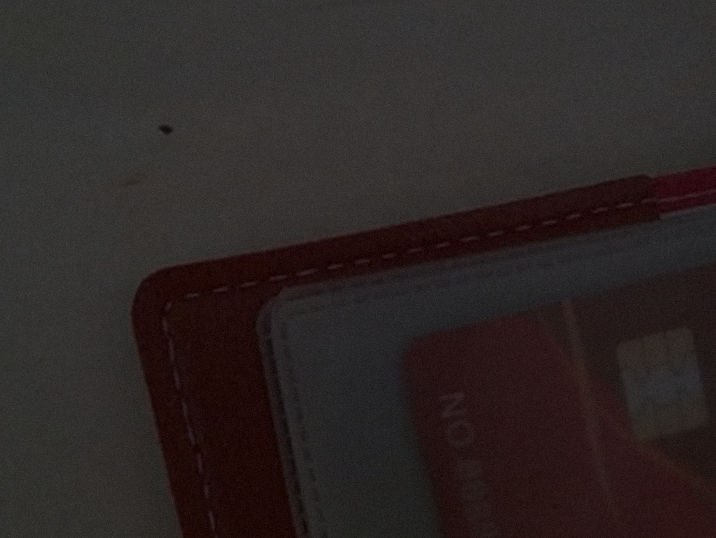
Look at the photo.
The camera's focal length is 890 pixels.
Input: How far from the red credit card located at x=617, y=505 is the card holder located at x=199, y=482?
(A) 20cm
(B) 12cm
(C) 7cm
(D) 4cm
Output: D
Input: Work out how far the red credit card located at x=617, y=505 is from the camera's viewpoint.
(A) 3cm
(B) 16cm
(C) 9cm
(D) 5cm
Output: C
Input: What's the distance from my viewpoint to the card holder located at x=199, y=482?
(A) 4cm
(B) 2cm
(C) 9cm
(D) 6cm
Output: C
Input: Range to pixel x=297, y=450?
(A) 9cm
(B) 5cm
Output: A
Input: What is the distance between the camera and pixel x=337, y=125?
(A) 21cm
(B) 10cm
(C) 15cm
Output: B
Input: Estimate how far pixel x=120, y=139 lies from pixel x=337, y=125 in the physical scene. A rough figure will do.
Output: 2cm
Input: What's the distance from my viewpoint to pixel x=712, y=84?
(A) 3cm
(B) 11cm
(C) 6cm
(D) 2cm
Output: B
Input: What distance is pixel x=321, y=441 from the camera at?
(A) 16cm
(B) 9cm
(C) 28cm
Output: B
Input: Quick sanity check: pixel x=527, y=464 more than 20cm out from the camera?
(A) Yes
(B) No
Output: B
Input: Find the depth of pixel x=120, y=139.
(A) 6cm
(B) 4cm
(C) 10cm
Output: C
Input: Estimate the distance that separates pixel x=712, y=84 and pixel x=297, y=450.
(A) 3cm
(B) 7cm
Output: B
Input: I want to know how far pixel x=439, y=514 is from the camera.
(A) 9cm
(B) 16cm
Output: A
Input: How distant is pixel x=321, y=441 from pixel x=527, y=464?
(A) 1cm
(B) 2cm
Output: B
